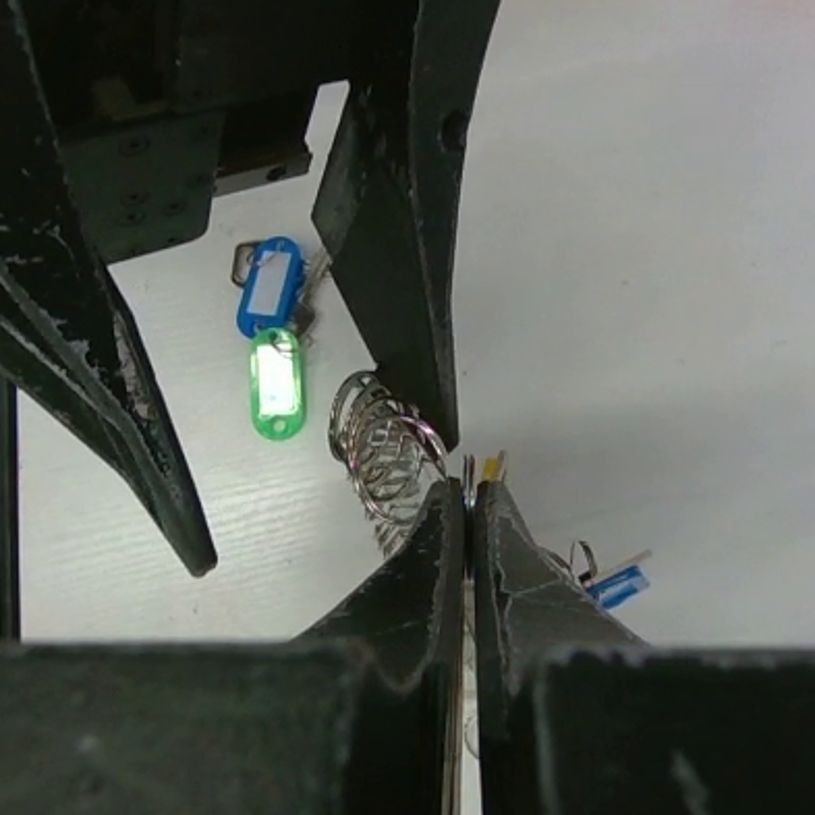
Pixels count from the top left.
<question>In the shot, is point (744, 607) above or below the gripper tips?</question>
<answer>below</answer>
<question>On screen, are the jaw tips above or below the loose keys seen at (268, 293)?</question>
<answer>below</answer>
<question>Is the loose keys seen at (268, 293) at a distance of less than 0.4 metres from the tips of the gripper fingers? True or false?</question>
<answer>true</answer>
